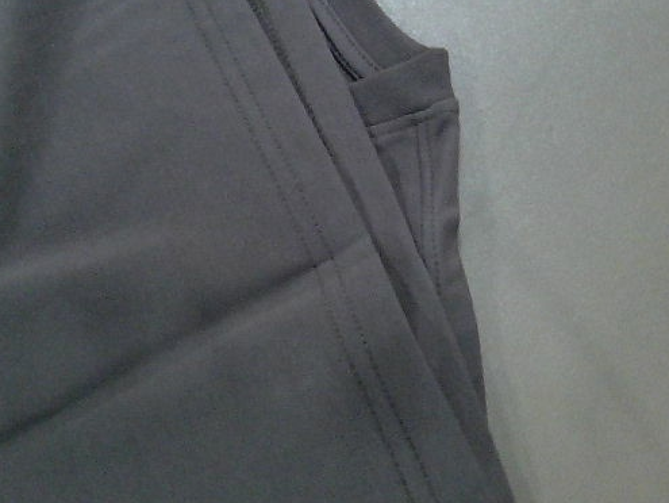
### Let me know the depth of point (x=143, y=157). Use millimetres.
215

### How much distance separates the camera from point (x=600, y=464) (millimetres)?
184

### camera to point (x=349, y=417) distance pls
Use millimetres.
192

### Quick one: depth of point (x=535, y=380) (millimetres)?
190

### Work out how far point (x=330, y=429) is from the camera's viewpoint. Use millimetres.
192

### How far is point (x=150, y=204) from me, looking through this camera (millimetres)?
211

